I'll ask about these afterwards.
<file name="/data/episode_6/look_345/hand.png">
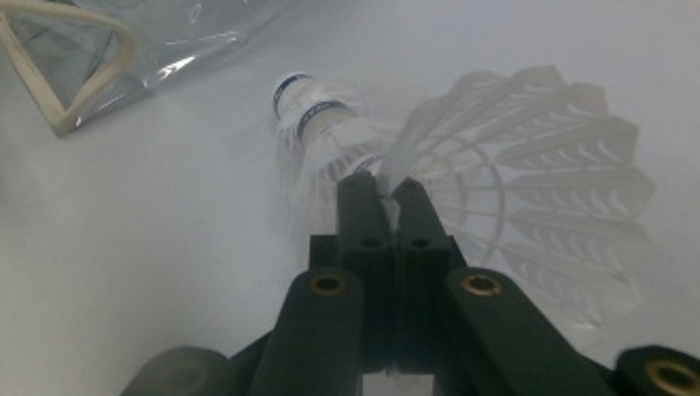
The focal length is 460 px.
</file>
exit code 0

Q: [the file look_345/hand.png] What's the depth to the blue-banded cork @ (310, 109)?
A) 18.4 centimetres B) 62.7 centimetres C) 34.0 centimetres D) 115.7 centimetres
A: A)
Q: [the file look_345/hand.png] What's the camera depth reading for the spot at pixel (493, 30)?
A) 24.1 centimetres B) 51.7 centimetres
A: A)
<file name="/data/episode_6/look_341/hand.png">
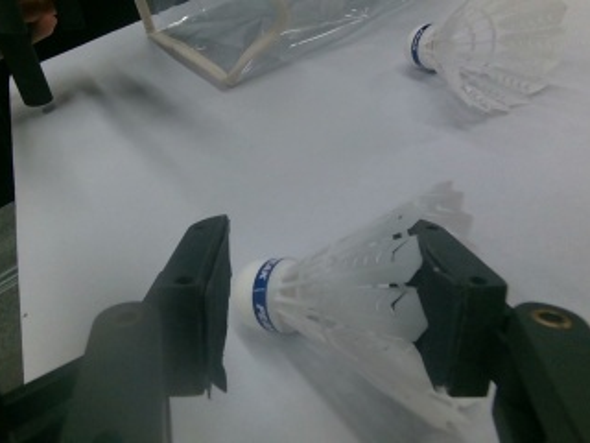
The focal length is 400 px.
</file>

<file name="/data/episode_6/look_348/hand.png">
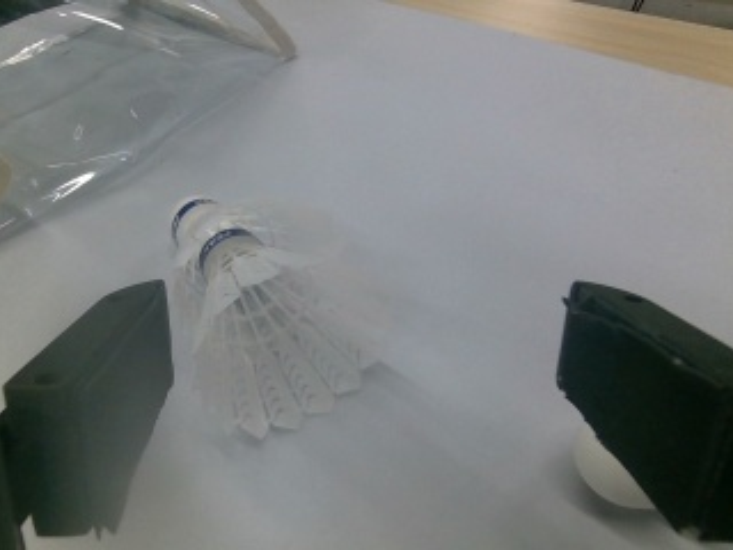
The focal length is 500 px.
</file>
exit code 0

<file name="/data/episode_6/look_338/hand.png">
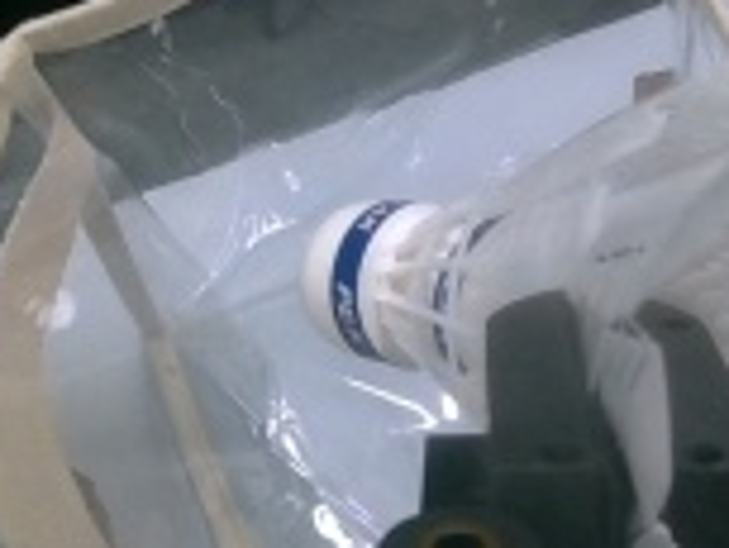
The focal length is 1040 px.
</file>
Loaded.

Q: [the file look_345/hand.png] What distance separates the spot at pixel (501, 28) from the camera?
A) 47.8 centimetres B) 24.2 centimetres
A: B)
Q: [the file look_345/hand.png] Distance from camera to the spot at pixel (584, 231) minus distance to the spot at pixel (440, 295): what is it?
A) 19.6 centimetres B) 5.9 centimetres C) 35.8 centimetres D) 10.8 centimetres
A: B)
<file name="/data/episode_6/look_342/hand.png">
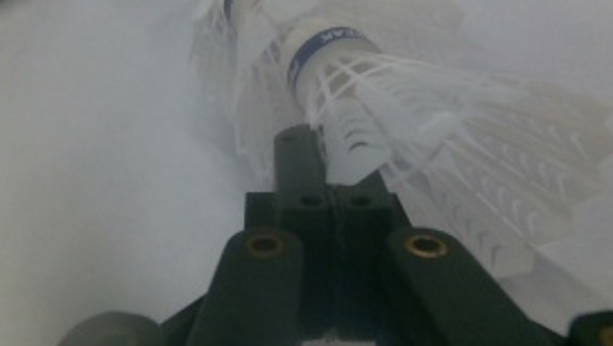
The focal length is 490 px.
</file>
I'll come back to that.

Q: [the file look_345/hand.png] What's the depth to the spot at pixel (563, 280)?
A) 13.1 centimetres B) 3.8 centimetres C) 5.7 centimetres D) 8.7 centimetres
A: A)
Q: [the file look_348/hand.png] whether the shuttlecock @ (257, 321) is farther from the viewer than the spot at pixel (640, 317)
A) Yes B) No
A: A)
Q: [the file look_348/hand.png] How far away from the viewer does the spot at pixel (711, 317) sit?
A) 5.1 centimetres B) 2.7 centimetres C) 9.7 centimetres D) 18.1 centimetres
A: D)
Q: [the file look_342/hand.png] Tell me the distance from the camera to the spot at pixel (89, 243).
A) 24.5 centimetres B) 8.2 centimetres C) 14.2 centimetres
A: C)
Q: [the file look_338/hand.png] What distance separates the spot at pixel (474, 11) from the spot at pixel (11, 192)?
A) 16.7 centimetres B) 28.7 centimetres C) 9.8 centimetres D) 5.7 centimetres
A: A)
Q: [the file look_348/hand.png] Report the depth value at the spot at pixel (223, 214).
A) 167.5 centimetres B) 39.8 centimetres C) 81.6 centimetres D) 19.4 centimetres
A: D)
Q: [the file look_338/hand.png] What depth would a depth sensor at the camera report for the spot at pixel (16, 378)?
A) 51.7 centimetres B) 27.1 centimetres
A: B)
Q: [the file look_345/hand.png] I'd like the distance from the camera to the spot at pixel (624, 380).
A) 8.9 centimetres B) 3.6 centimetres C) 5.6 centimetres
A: C)
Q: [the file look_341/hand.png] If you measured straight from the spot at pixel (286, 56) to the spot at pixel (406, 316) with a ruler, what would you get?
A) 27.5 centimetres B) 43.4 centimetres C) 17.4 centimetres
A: A)
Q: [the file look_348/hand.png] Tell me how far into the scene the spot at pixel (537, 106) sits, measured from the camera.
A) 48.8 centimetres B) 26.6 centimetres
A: B)
